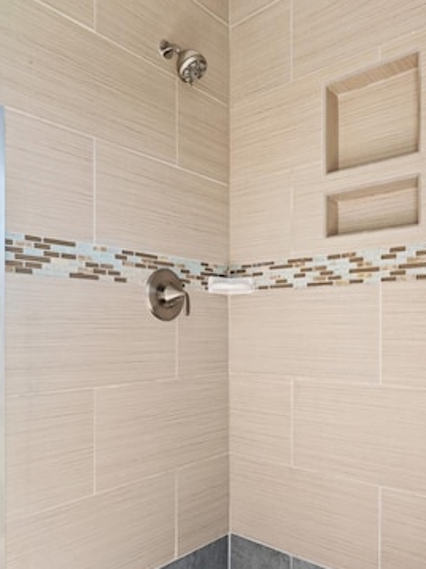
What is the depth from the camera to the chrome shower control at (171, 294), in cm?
148.1
